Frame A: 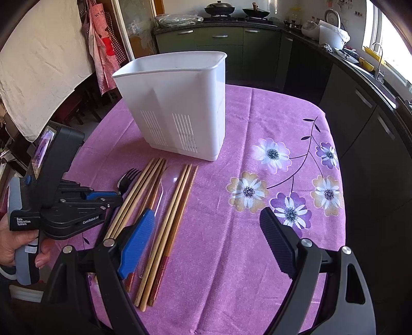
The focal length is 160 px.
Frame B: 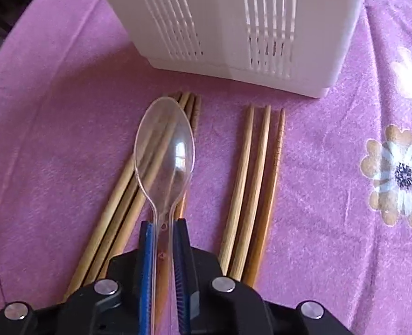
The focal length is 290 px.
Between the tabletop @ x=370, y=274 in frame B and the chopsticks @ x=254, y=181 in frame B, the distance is 9.2 centimeters.
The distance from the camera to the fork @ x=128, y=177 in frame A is 25.8 centimeters.
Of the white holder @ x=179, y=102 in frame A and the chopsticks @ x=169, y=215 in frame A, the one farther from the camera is the chopsticks.
